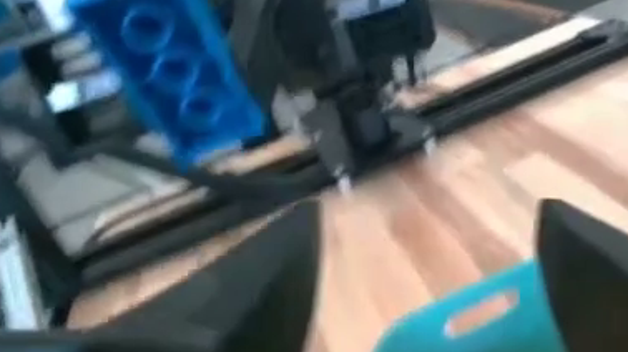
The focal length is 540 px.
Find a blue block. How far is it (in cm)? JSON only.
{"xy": [138, 5], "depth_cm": 14.1}
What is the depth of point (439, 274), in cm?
43.6
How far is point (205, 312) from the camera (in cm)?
6.2
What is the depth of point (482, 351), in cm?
31.3
